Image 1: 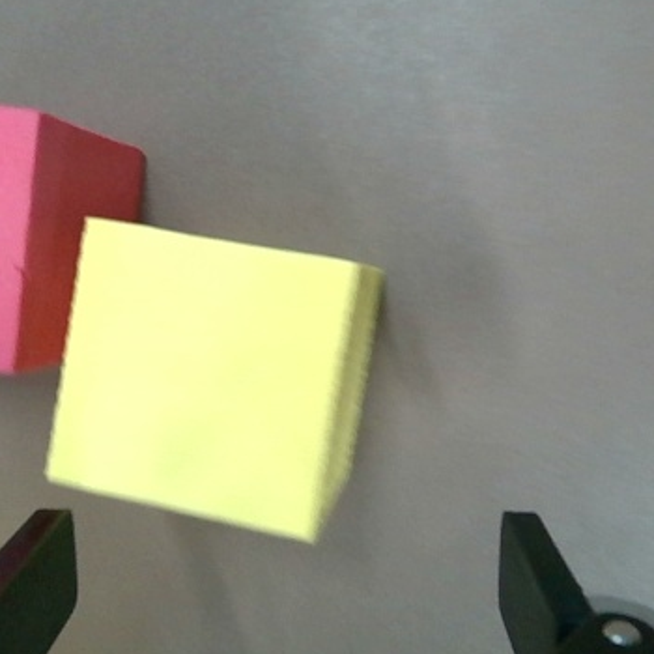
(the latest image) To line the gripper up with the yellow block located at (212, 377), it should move 1.6 cm left and 4.2 cm up.
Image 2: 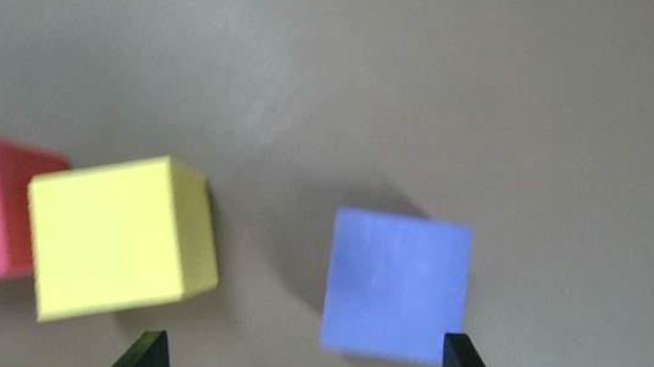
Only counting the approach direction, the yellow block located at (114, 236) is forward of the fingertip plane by 4.0 cm.
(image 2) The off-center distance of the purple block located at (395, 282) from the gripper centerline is 3.6 cm right.
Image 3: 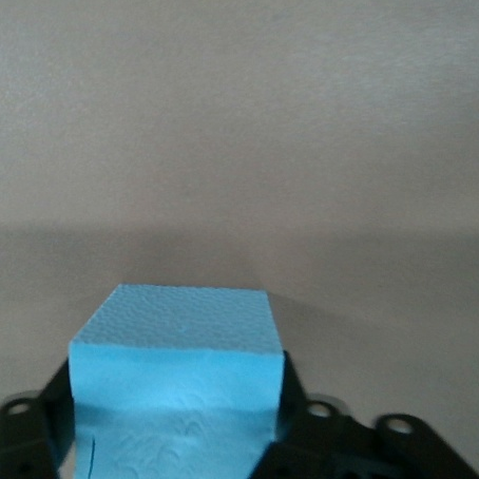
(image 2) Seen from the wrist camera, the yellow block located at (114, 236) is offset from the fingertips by 8.5 cm left.
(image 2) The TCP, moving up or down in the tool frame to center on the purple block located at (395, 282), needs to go 1.8 cm up.
